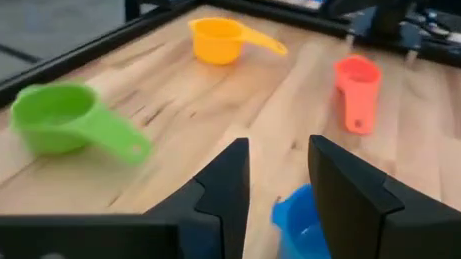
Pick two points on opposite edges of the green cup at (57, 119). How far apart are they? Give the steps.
Physical size ≈ 10.6 cm
Opposite edges: (12, 115), (132, 126)
Apparent size = √((132 − 12)² + (126 − 115)²) = 121 px
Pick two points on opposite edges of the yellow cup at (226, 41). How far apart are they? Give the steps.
Physical size ≈ 12.2 cm
Opposite edges: (193, 41), (278, 41)
Apparent size = 278 − 193 = 85 px
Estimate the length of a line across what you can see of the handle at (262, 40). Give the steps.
Physical size ≈ 7.0 cm
Opposite edges: (241, 33), (286, 48)
Apparent size = √((286 − 241)² + (48 − 33)²) = 47 px
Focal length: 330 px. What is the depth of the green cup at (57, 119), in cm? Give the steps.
Depth = focal length × physical size ÷ apparent size = 330 × 10.6 ÷ 121 = 28.9 cm
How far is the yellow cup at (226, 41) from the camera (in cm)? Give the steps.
Depth = focal length × physical size ÷ apparent size = 330 × 12.2 ÷ 85 = 47.4 cm
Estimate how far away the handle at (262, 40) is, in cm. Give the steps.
Depth = focal length × physical size ÷ apparent size = 330 × 7.0 ÷ 47 = 49.1 cm
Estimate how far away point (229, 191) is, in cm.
6.7
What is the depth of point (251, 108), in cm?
39.6
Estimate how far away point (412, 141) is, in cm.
37.1
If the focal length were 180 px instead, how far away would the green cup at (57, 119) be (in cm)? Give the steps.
Depth = focal length × physical size ÷ apparent size = 180 × 10.6 ÷ 121 = 15.8 cm
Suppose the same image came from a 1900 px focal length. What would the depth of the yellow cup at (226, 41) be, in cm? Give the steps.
Depth = focal length × physical size ÷ apparent size = 1900 × 12.2 ÷ 85 = 272.7 cm
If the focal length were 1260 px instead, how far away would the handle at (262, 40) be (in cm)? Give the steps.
Depth = focal length × physical size ÷ apparent size = 1260 × 7.0 ÷ 47 = 187.7 cm
